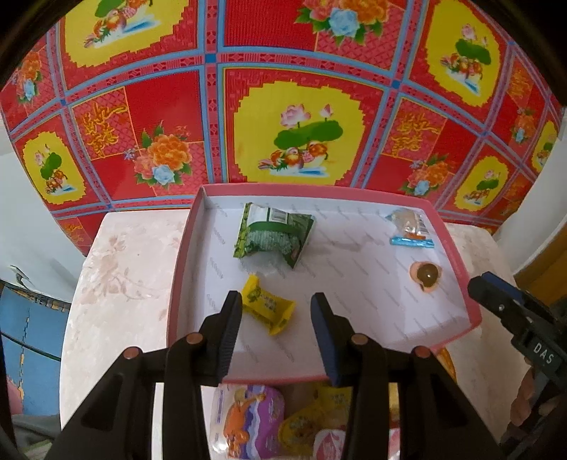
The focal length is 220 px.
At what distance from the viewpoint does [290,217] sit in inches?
7.29

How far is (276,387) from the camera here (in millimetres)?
127

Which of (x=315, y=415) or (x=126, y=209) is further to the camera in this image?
(x=126, y=209)

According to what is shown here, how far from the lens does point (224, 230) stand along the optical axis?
210 millimetres

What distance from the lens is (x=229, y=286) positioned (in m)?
0.176

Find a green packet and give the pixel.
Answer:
(274, 235)

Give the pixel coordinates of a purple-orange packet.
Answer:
(247, 414)

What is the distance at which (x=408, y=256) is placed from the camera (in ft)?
0.699

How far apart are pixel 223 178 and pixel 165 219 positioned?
0.079 meters

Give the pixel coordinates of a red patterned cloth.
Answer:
(283, 105)

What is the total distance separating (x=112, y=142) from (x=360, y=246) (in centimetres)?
27.0

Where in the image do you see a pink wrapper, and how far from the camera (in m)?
(426, 275), 0.187 m

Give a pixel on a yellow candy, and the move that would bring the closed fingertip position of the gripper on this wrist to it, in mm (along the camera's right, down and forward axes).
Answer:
(268,305), offset (-5, 11, 21)

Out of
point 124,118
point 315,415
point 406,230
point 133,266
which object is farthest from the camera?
point 406,230

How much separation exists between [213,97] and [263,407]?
224mm

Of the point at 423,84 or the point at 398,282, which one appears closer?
the point at 423,84

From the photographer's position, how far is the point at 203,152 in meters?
0.177

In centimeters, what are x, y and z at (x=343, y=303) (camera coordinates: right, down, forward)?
(5.9, 5.4, 17.6)

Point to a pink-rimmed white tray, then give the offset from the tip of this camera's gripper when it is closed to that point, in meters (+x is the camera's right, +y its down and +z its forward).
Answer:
(184, 247), offset (-0.072, -0.029, 0.035)

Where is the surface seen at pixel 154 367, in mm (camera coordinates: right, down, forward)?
(-46, 48, 63)

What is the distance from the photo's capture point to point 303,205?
232mm

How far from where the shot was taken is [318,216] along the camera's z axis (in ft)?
0.766

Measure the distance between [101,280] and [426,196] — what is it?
0.392 meters
